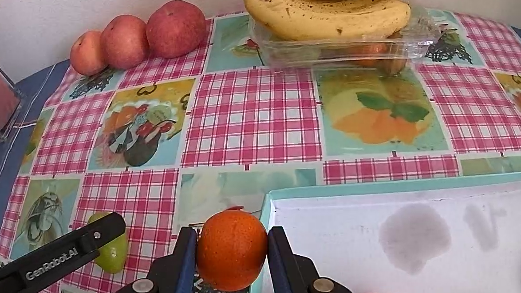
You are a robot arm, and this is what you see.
How wide does the orange near (231, 253) measure? Answer in centimetres.

about 2.9 cm

closer one? the green fruit near (113, 253) / the orange near (231, 253)

the orange

